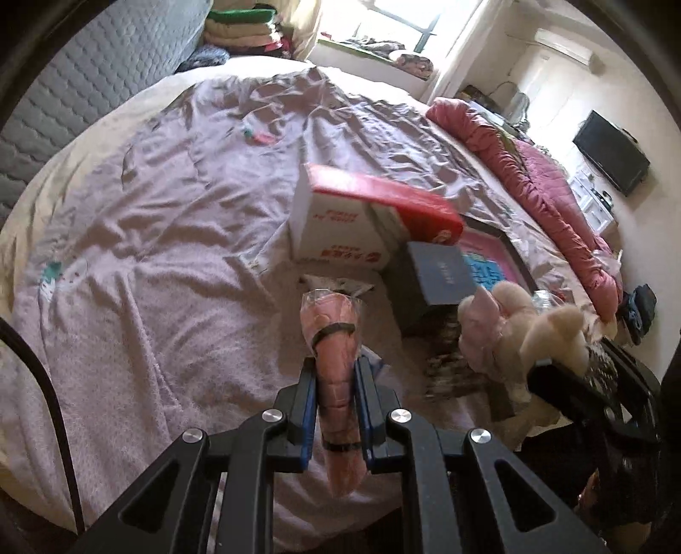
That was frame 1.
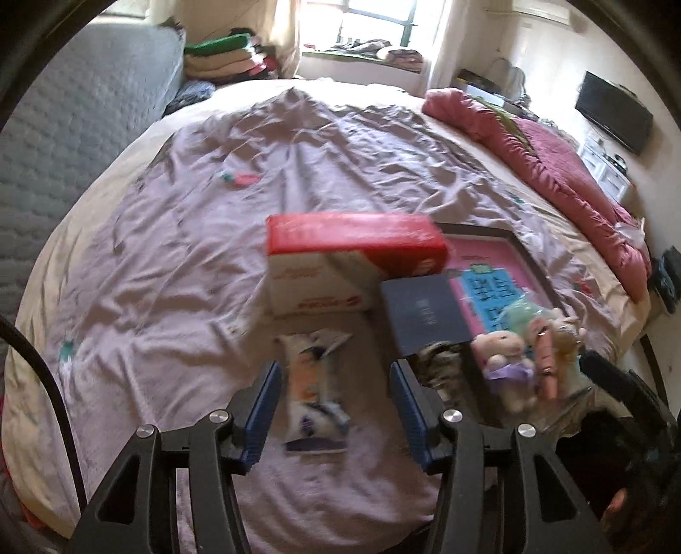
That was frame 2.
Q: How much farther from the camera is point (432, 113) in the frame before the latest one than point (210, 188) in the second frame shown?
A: 627 mm
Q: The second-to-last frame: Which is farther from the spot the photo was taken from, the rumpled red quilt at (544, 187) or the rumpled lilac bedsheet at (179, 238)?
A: the rumpled red quilt
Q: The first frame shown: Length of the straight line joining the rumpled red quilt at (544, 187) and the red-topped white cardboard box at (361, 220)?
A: 1052 mm
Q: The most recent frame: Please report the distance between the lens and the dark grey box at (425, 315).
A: 219 mm
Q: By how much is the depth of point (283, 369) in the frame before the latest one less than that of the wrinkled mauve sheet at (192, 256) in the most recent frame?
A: 98 mm
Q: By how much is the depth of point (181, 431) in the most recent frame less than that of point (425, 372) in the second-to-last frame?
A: 164 mm
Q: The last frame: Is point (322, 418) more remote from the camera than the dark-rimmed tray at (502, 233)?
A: no
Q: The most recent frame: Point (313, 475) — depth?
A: 173 mm
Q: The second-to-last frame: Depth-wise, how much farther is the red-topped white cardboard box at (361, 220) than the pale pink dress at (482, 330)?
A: 92 mm
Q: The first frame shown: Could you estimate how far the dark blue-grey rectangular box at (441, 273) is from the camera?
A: 237 mm
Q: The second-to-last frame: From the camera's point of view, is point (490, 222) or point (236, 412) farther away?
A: point (490, 222)
